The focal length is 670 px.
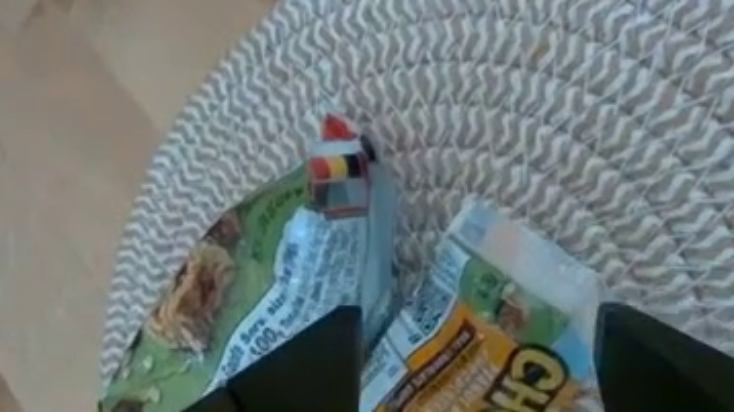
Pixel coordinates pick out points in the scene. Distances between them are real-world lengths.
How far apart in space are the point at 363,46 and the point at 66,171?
0.359ft

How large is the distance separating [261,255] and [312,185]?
1.9cm

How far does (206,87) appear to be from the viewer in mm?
189

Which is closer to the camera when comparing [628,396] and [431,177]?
[628,396]

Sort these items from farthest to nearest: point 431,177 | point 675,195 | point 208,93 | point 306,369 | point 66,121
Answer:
point 66,121, point 208,93, point 431,177, point 675,195, point 306,369

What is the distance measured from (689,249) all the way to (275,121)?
0.104 m

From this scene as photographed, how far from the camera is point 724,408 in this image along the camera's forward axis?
6.7 cm

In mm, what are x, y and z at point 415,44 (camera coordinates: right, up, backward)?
(12, 39, -160)

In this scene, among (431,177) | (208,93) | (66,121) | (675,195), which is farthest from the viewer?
(66,121)

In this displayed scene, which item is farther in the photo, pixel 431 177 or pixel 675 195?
pixel 431 177

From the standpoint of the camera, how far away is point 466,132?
0.150m

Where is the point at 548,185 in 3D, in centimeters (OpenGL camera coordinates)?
(3.9, 0.4, -14.0)

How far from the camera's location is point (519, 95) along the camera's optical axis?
0.480 ft

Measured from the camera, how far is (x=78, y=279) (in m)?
0.204

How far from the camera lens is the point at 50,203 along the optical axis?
215 millimetres

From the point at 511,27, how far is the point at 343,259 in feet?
0.212

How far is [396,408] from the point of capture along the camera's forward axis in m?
0.133

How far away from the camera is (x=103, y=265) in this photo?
0.200 meters

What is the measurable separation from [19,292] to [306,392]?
6.91 inches

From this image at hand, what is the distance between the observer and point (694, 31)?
0.435ft

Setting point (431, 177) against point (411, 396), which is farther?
point (431, 177)

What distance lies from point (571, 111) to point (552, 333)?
0.048m

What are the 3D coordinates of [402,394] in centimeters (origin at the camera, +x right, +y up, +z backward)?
(0.7, -3.8, -13.3)
